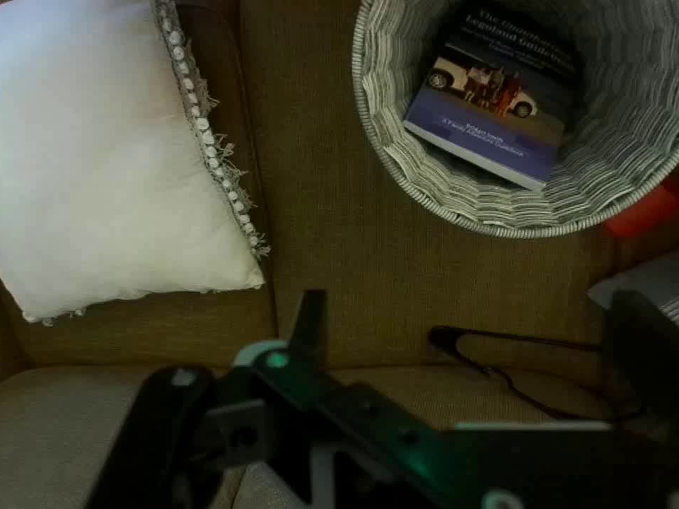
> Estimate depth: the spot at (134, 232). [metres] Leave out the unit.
0.721
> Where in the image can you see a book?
(487, 106)
